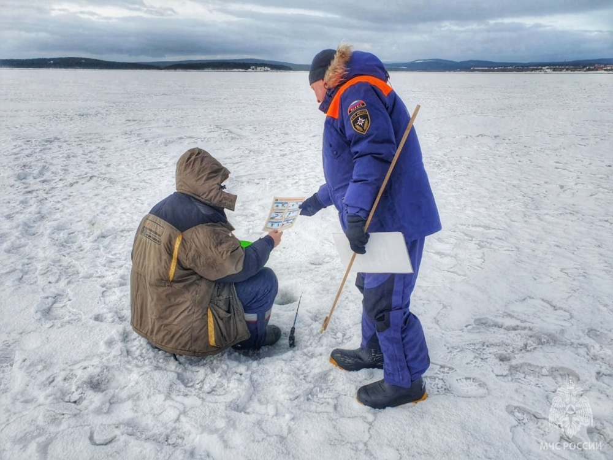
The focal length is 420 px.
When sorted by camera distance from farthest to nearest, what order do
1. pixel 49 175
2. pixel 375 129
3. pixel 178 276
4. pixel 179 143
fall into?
pixel 179 143 > pixel 49 175 > pixel 178 276 > pixel 375 129

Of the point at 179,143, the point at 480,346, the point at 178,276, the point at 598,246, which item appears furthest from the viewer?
the point at 179,143

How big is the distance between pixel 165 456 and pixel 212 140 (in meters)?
8.14

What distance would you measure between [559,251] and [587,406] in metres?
2.22

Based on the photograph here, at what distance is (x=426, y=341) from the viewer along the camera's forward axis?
2859mm

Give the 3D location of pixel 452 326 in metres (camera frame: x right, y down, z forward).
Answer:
(1.05, 0.69, 3.00)

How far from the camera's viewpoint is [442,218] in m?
4.97

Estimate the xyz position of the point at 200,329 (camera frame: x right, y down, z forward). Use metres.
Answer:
(-0.61, 0.57, 2.41)

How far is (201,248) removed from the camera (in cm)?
225

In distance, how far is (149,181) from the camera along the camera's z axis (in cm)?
631

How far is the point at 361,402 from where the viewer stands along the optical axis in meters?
2.29

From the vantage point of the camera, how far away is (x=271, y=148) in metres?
8.56

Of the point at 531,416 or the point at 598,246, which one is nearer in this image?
the point at 531,416

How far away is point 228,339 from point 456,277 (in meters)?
2.13

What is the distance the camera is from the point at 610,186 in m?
5.98

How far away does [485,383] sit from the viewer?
2.43m

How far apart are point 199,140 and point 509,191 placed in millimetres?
6455

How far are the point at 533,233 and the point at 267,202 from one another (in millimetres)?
3147

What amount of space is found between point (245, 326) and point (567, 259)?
313 cm

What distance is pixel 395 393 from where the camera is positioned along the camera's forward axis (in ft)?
7.35

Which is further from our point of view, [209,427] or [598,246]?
[598,246]

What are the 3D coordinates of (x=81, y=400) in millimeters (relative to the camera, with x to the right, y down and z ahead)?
(-1218, 922, 2262)

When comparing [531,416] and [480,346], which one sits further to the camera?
[480,346]
